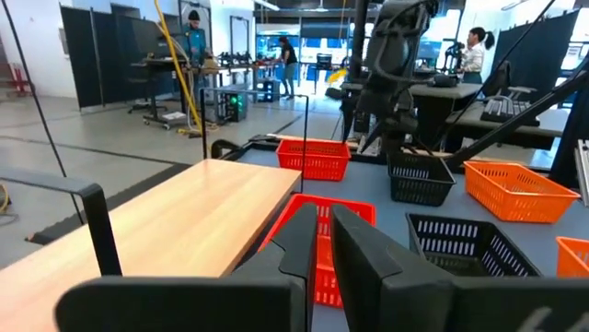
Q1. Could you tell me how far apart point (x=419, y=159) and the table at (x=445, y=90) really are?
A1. About 22.7 inches

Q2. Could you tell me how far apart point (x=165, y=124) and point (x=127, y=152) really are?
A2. About 47.8 inches

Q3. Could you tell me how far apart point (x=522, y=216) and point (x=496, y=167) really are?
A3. About 6.2 inches

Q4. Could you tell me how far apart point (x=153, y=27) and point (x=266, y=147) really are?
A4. About 191.5 inches

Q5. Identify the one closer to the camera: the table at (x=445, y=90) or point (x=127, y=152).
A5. The table at (x=445, y=90)

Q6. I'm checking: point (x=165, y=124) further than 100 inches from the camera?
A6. Yep

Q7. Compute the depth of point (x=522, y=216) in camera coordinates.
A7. About 19.7 inches

